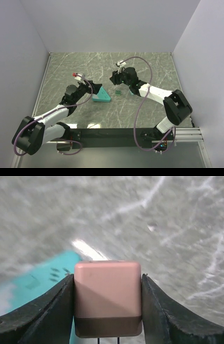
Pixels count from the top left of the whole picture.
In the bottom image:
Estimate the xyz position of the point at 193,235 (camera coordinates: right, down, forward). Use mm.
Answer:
(106, -32, 298)

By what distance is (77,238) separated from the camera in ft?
1.092

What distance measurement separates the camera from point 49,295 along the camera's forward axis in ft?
0.366

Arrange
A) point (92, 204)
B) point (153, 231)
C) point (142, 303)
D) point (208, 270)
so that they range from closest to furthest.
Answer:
point (142, 303) < point (208, 270) < point (153, 231) < point (92, 204)

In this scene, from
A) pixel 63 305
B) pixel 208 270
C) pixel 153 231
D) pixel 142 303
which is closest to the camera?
pixel 63 305

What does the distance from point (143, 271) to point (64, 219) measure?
144 mm

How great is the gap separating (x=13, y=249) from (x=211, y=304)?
0.936 feet

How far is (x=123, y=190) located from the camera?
13.41 inches

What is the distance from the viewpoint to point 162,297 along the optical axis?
105 mm

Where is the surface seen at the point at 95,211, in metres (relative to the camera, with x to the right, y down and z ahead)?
(-0.024, -0.071, 0.340)

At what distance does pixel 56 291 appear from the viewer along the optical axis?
4.59 inches

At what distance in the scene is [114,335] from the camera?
0.450 ft

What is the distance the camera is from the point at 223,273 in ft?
0.908

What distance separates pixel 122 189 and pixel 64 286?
0.250 metres

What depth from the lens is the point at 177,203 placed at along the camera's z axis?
0.317 metres

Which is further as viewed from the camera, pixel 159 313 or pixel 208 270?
pixel 208 270

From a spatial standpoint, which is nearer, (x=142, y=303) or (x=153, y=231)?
(x=142, y=303)

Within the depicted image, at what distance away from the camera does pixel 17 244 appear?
13.86 inches

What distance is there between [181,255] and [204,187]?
0.106 metres

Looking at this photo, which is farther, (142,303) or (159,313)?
(142,303)

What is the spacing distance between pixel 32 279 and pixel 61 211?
0.120 m

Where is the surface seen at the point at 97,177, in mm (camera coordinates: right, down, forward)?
(-22, -129, 358)

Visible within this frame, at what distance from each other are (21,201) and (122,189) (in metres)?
0.167
